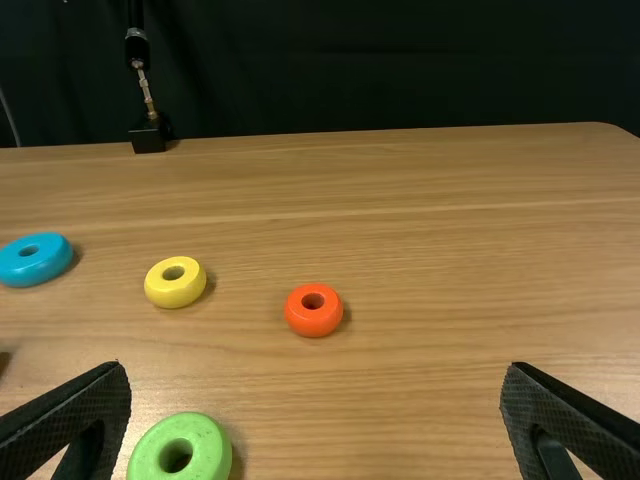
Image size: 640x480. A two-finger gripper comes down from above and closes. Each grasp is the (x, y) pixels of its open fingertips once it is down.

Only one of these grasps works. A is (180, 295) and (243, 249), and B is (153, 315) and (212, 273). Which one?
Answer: B

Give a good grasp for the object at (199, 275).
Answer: [[135, 303], [218, 274]]

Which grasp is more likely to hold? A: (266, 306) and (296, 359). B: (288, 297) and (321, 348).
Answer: B

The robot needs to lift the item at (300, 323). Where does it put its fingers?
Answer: [[271, 319], [357, 315]]

